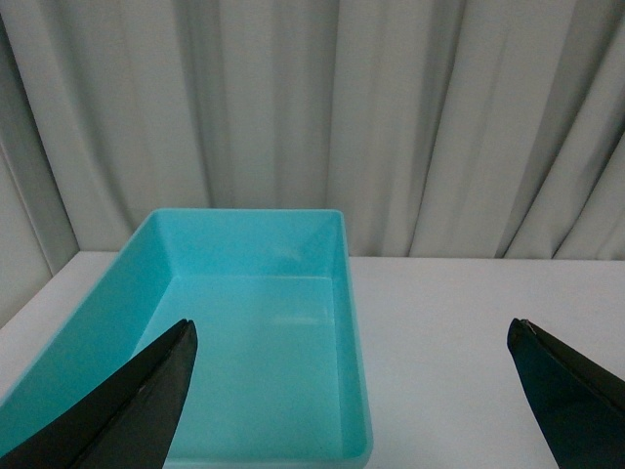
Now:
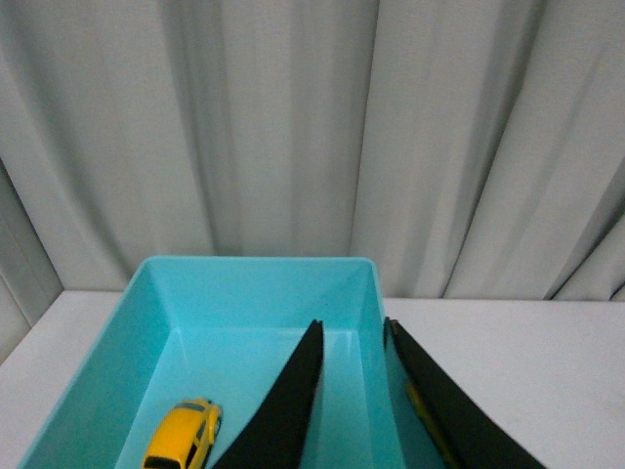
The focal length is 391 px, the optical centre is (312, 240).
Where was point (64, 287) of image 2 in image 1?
[80, 248]
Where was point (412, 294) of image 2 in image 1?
[381, 253]
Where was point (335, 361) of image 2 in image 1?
[311, 299]
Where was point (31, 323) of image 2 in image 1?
[53, 272]
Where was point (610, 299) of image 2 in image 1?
[552, 257]
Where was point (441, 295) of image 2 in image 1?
[407, 254]
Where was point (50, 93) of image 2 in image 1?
[80, 71]
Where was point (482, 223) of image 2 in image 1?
[434, 183]
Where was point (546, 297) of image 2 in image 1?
[497, 255]
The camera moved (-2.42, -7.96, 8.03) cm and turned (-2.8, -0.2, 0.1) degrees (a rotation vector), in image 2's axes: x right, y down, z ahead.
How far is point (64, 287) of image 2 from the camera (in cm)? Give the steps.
In image 1: (80, 248)
Lens distortion: small
Corrected for the turn = (80, 248) rotated by (2.8, 0.2, -0.1) degrees = (82, 229)
Shift in y = 229 − 287 = -58 px
Pixels from centre = 229 − 240 = -11 px
Depth = (focal length × move down − pixels from centre × move ahead) ÷ shift = (391 × (-7.96) − (-11) × 8.03) ÷ (-58) = (-3112.36 − (-88.33)) ÷ (-58) = -3024.03 ÷ (-58) = 52.1 cm
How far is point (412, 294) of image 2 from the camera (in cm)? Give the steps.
In image 1: (381, 253)
Lens distortion: small
Corrected for the turn = (381, 253) rotated by (2.8, 0.2, -0.1) degrees = (382, 234)
Shift in y = 234 − 294 = -60 px
Pixels from centre = 234 − 240 = -6 px
Depth = (focal length × move down − pixels from centre × move ahead) ÷ shift = (391 × (-7.96) − (-6) × 8.03) ÷ (-60) = (-3112.36 − (-48.18)) ÷ (-60) = -3064.18 ÷ (-60) = 51.1 cm
